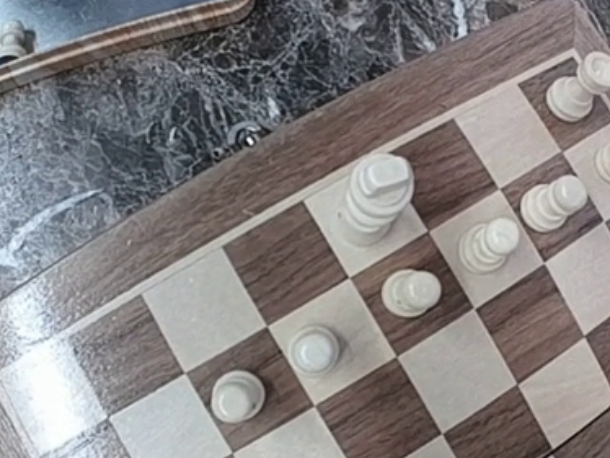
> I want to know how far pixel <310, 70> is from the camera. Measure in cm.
22.0
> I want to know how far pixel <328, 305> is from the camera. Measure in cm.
17.7
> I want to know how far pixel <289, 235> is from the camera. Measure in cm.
18.2
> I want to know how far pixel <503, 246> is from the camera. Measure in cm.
15.6
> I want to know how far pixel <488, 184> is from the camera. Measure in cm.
18.6
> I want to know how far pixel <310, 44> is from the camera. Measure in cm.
22.3
